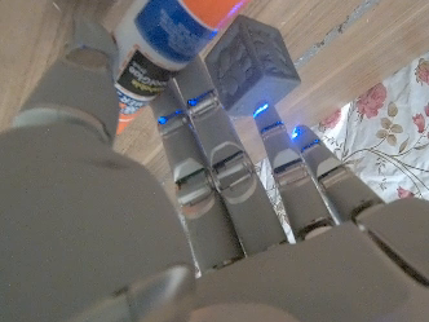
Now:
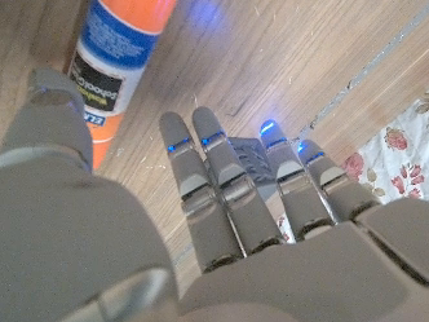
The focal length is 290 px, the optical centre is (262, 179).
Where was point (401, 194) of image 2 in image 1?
[419, 133]
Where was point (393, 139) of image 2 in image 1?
[424, 72]
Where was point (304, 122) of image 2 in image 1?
[332, 21]
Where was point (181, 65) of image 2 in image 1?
out of view
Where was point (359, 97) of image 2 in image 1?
[400, 4]
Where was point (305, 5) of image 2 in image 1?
out of view
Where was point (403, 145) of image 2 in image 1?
out of view
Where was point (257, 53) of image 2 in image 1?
out of view
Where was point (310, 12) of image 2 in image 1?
out of view
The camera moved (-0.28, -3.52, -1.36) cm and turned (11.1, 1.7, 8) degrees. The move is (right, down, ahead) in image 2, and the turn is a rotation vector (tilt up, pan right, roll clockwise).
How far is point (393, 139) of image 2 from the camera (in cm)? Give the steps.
Match in image 1: (424, 72)
Lens distortion: small, but non-square pixels can throw off triangulation
Estimated depth ≈ 53.6 cm
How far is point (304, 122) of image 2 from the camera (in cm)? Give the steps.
Match in image 1: (332, 21)
Lens distortion: small, but non-square pixels can throw off triangulation
Estimated depth ≈ 33.2 cm
